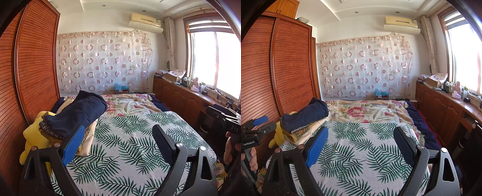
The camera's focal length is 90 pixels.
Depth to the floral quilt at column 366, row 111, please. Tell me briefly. 1.24m or so.
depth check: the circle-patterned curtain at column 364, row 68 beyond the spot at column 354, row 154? yes
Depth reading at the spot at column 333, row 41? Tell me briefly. About 1.81m from the camera.
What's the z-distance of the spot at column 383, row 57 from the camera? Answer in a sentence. The depth is 1.84m.
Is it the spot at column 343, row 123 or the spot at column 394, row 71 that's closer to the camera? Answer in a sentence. The spot at column 343, row 123 sits closer.
